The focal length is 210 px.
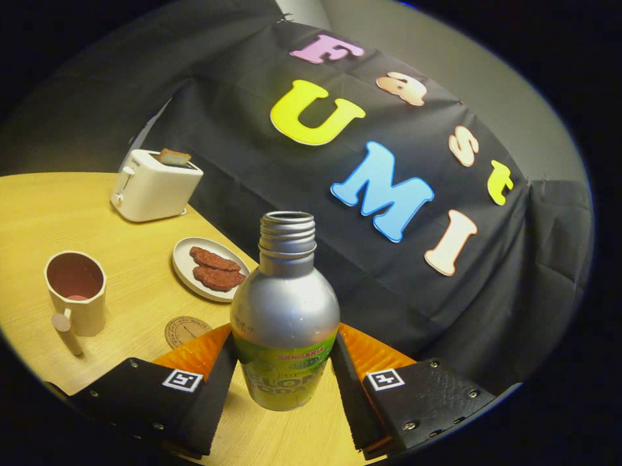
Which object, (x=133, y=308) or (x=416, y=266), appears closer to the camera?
(x=133, y=308)

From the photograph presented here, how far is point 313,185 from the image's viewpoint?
730 millimetres

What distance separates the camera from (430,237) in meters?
0.74

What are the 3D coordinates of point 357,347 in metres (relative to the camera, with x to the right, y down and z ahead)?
(0.029, 0.074, 0.102)

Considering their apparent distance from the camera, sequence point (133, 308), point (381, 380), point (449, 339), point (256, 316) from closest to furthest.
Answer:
1. point (381, 380)
2. point (256, 316)
3. point (133, 308)
4. point (449, 339)

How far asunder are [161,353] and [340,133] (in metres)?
0.86

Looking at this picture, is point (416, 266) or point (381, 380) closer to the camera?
point (381, 380)

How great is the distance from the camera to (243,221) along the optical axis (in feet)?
2.44

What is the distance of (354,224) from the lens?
74.2cm

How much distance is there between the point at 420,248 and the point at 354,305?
35.7 cm

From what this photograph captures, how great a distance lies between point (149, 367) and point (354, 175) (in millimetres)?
771

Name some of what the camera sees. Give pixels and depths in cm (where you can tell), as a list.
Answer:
- silver metal bottle (285,305): 9.2 cm
- wooden table (23,220)
- white toaster (155,185): 38.0 cm
- beige cup (77,290)
- round cork coaster (183,329): 24.7 cm
- white plate (184,268): 36.7 cm

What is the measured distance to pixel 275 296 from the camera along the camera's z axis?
94mm

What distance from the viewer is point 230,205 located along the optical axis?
738 mm

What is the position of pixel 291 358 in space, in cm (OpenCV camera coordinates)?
(-0.8, 7.5, 9.2)

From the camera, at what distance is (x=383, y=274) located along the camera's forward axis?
756 mm

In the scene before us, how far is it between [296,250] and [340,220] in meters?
0.66

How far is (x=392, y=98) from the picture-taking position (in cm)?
69.1
